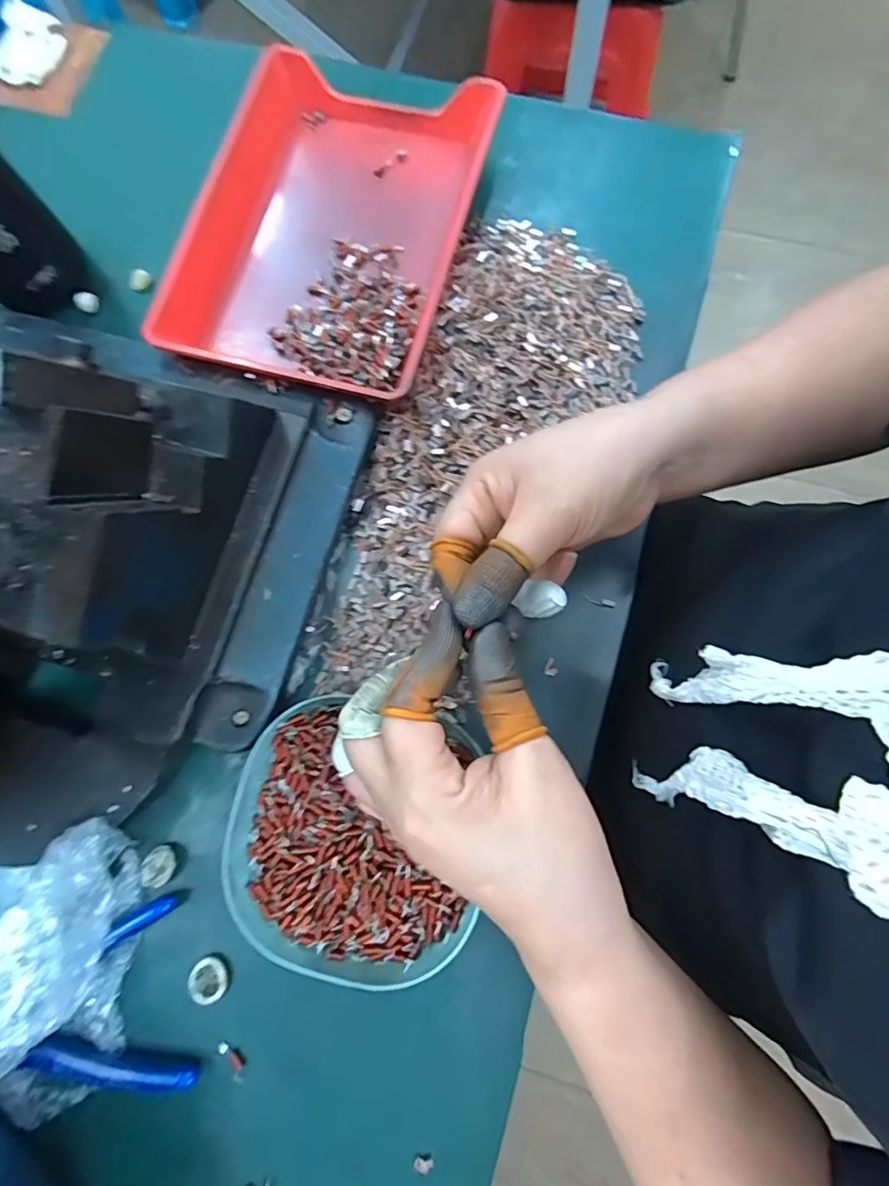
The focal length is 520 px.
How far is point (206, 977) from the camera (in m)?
0.272
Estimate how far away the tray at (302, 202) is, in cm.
35.4
